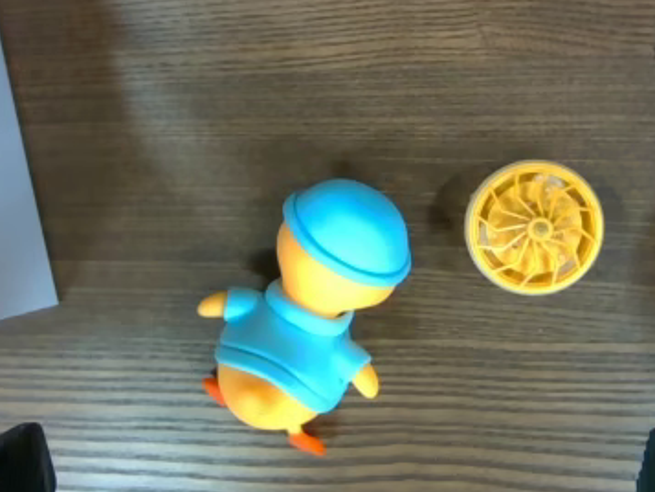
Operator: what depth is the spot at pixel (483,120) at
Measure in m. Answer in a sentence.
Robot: The z-distance from the camera to the spot at pixel (483,120) is 0.246 m.
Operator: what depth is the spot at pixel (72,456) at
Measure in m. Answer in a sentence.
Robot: The z-distance from the camera to the spot at pixel (72,456) is 0.291 m.
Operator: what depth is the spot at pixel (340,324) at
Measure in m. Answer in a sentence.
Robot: The z-distance from the camera to the spot at pixel (340,324) is 0.234 m.
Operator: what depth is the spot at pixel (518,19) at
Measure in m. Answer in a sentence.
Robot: The z-distance from the camera to the spot at pixel (518,19) is 0.241 m.
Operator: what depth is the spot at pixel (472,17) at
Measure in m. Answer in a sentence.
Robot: The z-distance from the camera to the spot at pixel (472,17) is 0.245 m.
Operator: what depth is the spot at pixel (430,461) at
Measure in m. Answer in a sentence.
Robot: The z-distance from the camera to the spot at pixel (430,461) is 0.260 m.
